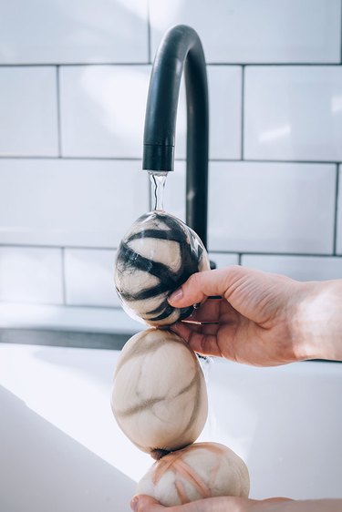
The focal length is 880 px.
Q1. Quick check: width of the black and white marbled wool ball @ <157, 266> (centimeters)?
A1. I'd say 6.7 centimeters.

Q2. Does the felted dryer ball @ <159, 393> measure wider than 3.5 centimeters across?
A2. Yep.

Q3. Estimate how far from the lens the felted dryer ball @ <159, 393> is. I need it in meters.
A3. Looks like 0.641 meters.

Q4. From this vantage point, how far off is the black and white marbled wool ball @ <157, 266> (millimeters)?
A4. Approximately 633 millimeters.

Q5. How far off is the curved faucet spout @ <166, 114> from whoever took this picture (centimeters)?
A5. Around 64.8 centimeters.

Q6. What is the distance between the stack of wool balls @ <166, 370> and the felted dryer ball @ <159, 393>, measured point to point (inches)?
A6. That's roughly 0.7 inches.

